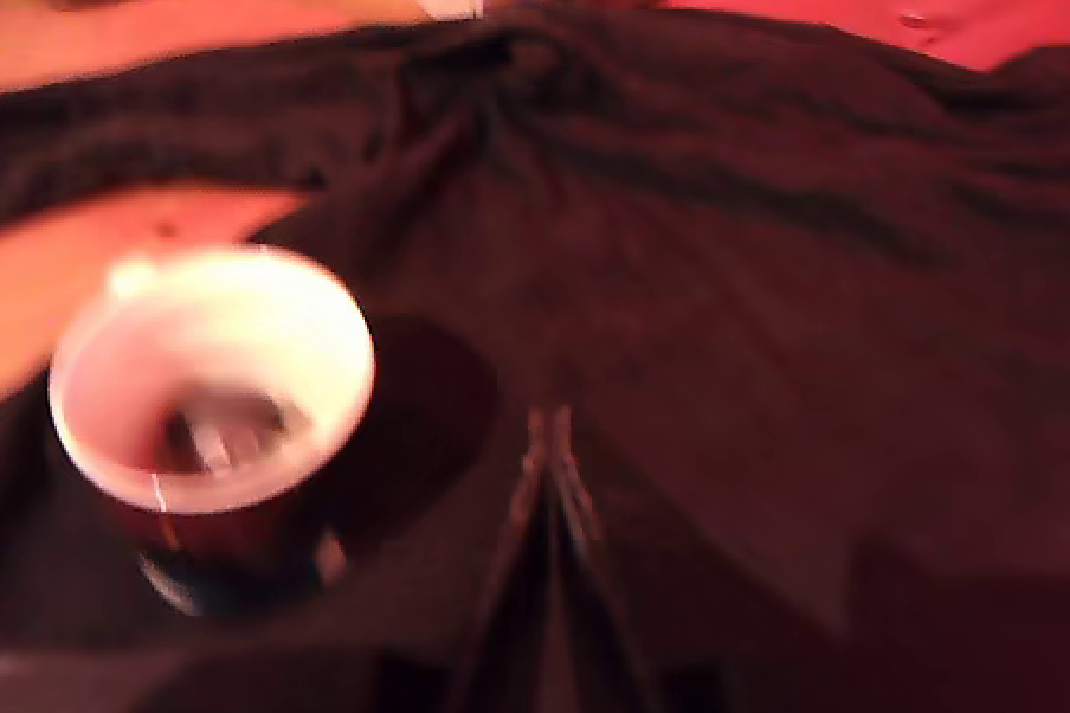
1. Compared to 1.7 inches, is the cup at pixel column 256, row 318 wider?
Yes.
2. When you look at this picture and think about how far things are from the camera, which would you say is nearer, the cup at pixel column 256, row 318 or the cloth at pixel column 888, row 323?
The cup.
